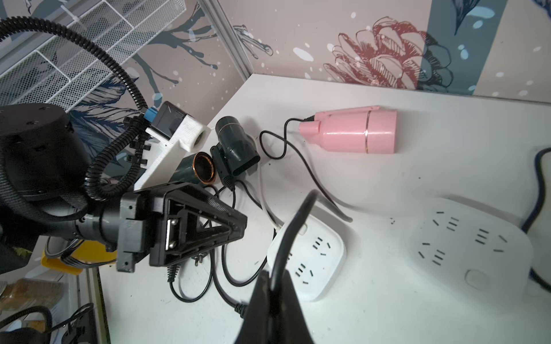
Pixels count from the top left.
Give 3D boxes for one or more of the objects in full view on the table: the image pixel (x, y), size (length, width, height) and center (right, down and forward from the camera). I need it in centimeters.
1. pink hair dryer: [371, 130], [14.9, 6.4, 6.7], [12.8, -5.9, 34.6] cm

